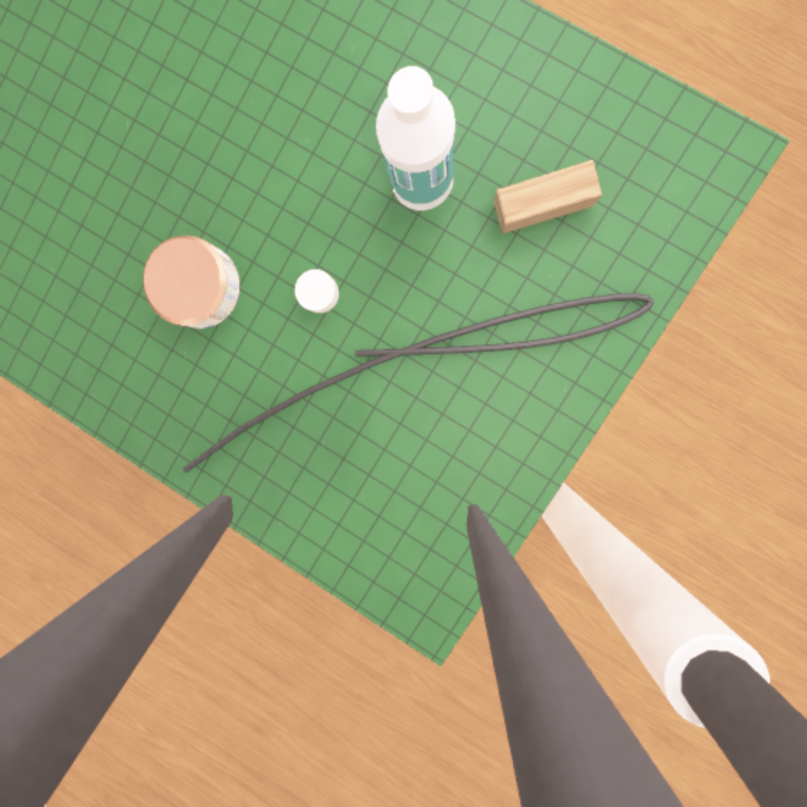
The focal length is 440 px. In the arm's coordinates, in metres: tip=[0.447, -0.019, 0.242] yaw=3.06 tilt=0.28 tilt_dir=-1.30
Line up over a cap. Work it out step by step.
Cap: at (317, 291)
Where the gripper would land: (415, 427)
Error right in the picture ≈ -0.098 m
Error up in the picture ≈ 0.128 m
Picture right, in the arm's axes = (cos(yaw), sin(yaw)) = (cos(3.06), sin(3.06)) = (-0.997, 0.082)
Picture up, in the arm's axes = (-sin(yaw), cos(yaw)) = (-0.082, -0.997)
Move = error right × picture right + error up × picture up = -0.098 × (-0.997, 0.082) + 0.128 × (-0.082, -0.997) = (0.087, -0.136) m
Target = tip + move = (0.447, -0.019) + (0.087, -0.136) = (0.534, -0.155) m
Distance to move = √(0.087² + (-0.136)²) = 0.161 m
Already lined up (within 0.02 m)? 0.161 ≥ 0.02, so no
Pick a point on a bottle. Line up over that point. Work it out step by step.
Bottle: at (417, 140)
Where the gripper would land: (415, 427)
Error right in the picture ≈ 0.001 m
Error up in the picture ≈ 0.222 m
Picture right, in the arm's axes = (cos(yaw), sin(yaw)) = (cos(3.06), sin(3.06)) = (-0.997, 0.082)
Picture up, in the arm's axes = (-sin(yaw), cos(yaw)) = (-0.082, -0.997)
Move = error right × picture right + error up × picture up = 0.001 × (-0.997, 0.082) + 0.222 × (-0.082, -0.997) = (-0.019, -0.221) m
Target = tip + move = (0.447, -0.019) + (-0.019, -0.221) = (0.428, -0.240) m
Distance to move = √((-0.019)² + (-0.221)²) = 0.222 m
Already lined up (within 0.02 m)? 0.222 ≥ 0.02, so no
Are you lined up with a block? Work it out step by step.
Block: at (548, 196)
Where the gripper would land: (415, 427)
Error right in the picture ≈ 0.112 m
Error up in the picture ≈ 0.213 m
Picture right, in the arm's axes = (cos(yaw), sin(yaw)) = (cos(3.06), sin(3.06)) = (-0.997, 0.082)
Picture up, in the arm's axes = (-sin(yaw), cos(yaw)) = (-0.082, -0.997)
Move = error right × picture right + error up × picture up = 0.112 × (-0.997, 0.082) + 0.213 × (-0.082, -0.997) = (-0.129, -0.203) m
Target = tip + move = (0.447, -0.019) + (-0.129, -0.203) = (0.318, -0.222) m
Distance to move = √((-0.129)² + (-0.203)²) = 0.241 m
Lined up (within 0.02 m)? 0.241 ≥ 0.02, so no
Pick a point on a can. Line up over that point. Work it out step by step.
Can: at (190, 283)
Where the gripper would land: (415, 427)
Error right in the picture ≈ -0.216 m
Error up in the picture ≈ 0.131 m
Picture right, in the arm's axes = (cos(yaw), sin(yaw)) = (cos(3.06), sin(3.06)) = (-0.997, 0.082)
Picture up, in the arm's axes = (-sin(yaw), cos(yaw)) = (-0.082, -0.997)
Move = error right × picture right + error up × picture up = -0.216 × (-0.997, 0.082) + 0.131 × (-0.082, -0.997) = (0.205, -0.148) m
Target = tip + move = (0.447, -0.019) + (0.205, -0.148) = (0.652, -0.167) m
Distance to move = √(0.205² + (-0.148)²) = 0.253 m
Already lined up (within 0.02 m)? 0.253 ≥ 0.02, so no
